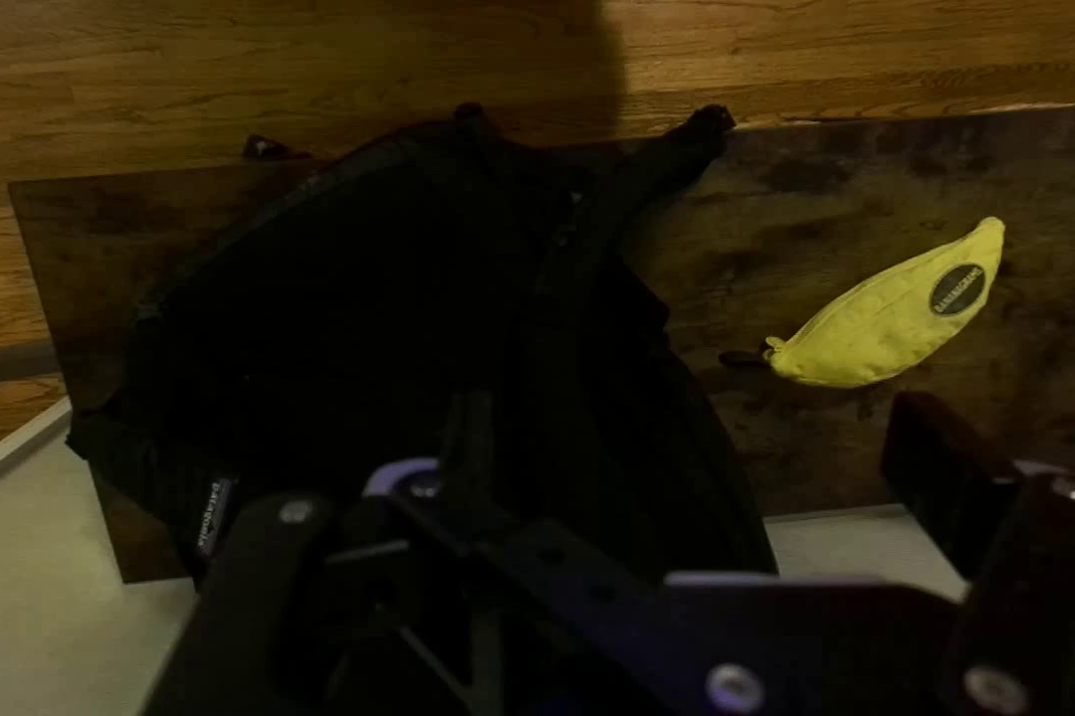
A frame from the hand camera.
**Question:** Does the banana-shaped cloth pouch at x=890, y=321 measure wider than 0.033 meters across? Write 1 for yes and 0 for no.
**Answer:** 1

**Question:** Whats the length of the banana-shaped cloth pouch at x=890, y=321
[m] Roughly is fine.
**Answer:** 0.19 meters

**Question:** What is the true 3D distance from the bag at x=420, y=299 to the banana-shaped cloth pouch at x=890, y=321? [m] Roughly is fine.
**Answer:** 0.37 meters

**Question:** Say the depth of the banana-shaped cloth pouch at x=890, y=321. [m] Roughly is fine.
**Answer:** 0.58 meters

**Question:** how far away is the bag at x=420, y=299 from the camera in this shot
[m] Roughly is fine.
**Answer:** 0.51 meters

